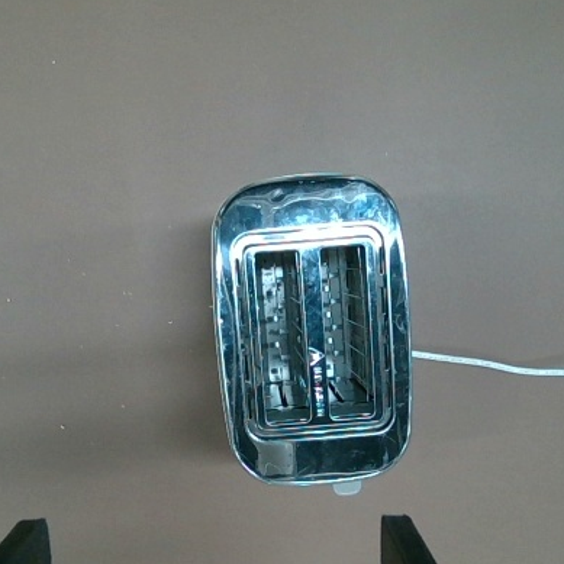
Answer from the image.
[request] Report the horizontal and vertical correction that brings the gripper in line with the silver two-slot toaster at (x=315, y=350). Answer in inches.
[reply] Right: 2.5 inches, then up: 0.2 inches.
[request] Would the silver two-slot toaster at (x=315, y=350) remain out ahead of the end effector after it moves 8 inches forward?
[reply] Yes.
